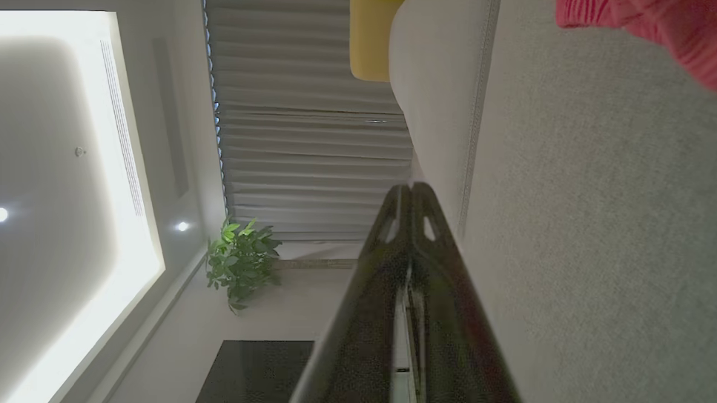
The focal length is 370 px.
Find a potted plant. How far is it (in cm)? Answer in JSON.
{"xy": [243, 253], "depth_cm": 332.0}
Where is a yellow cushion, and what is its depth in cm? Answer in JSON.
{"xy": [371, 9], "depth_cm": 260.7}
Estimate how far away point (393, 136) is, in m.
3.858
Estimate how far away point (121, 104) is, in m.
2.587
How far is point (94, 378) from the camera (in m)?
2.382
